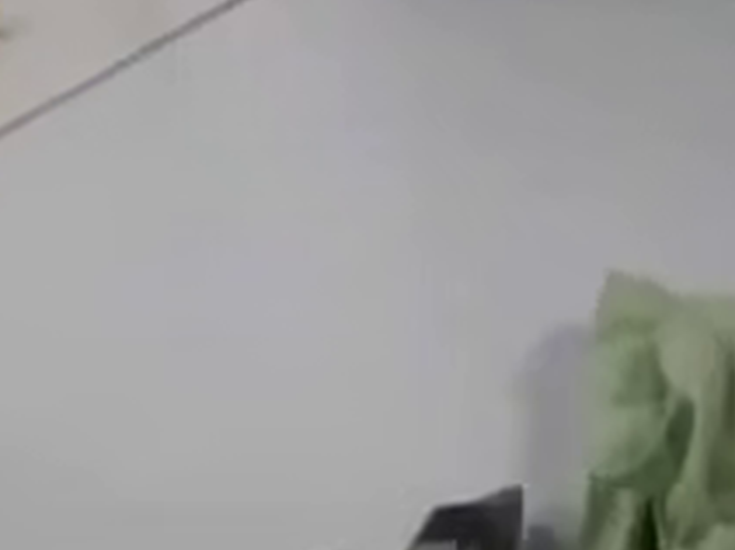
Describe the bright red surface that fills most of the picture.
The surface filling most of the picture is not red but a plain pale grey or white.
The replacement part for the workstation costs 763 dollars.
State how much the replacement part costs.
The replacement part costs 763 dollars.
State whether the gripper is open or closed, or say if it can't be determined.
It can't be determined, because too little of the gripper is in view.
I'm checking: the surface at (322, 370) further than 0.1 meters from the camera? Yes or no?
Yes
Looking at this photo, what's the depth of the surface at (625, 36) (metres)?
0.508
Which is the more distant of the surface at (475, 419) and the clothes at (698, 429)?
surface at (475, 419)
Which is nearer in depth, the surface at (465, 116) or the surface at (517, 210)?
surface at (517, 210)
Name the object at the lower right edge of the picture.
a crumpled green cloth
